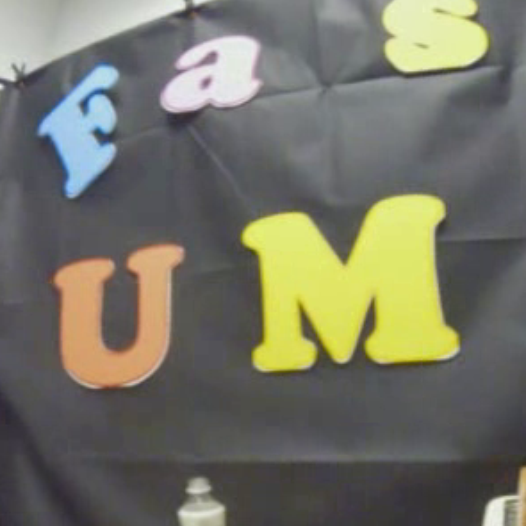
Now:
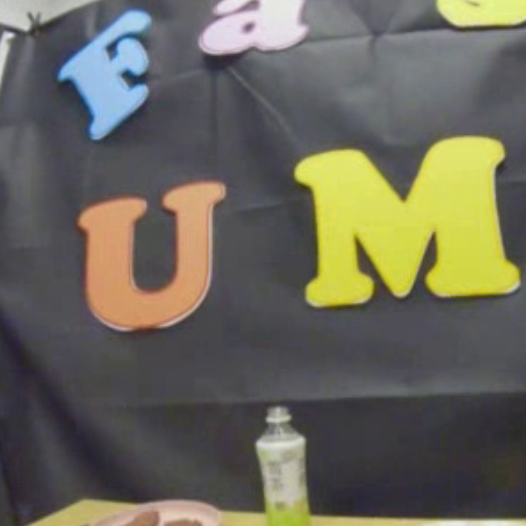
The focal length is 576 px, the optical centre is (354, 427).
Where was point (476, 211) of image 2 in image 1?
[416, 274]
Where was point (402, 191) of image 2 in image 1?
[342, 255]
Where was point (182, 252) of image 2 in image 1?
[144, 313]
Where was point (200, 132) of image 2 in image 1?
[161, 193]
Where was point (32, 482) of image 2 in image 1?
[18, 524]
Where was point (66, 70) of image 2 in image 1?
[45, 126]
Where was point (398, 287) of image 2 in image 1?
[339, 354]
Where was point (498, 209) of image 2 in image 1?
[437, 271]
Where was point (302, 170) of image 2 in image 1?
[249, 233]
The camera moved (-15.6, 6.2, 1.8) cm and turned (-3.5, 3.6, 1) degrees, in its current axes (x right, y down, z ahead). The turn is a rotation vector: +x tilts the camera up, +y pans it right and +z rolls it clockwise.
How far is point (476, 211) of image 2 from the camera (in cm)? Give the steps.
Match in image 1: (416, 274)
Lens distortion: too large to triangulate
Depth by eye: about 84.2 cm
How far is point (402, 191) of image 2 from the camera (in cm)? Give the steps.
Match in image 1: (342, 255)
Lens distortion: too large to triangulate
Depth by eye: about 86.0 cm
